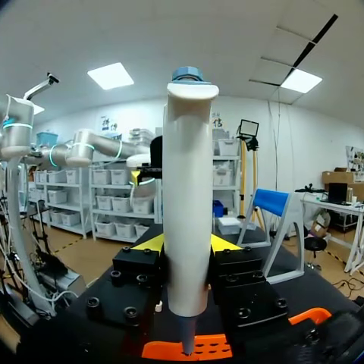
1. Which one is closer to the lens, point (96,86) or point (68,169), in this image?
It's point (96,86).
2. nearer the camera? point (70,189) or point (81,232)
That's point (81,232).
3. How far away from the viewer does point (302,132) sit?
Somewhere near 251 cm.
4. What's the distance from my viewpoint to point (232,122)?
264 cm.
